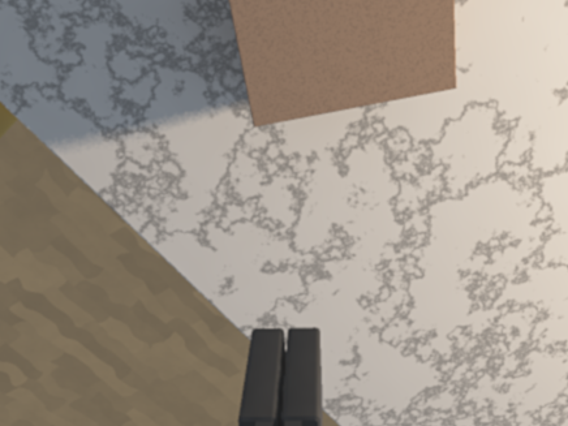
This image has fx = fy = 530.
Relative to my fingertips, how far to the side is the box located at (343, 13)? Round it. Write numbers in words.
Answer:
Two centimetres right
Can you tell me the distance from the gripper's fingers to the point at (447, 106)? Round it. Write numbers in words.
Answer:
Thirty-five centimetres
How far the fingers are from the point at (355, 189)? Round it. Write numbers in words.
Answer:
Thirty-four centimetres
Looking at this photo, what's the depth of the box located at (343, 13)? Round it. Write numbers in words.
Answer:
Thirty-two centimetres
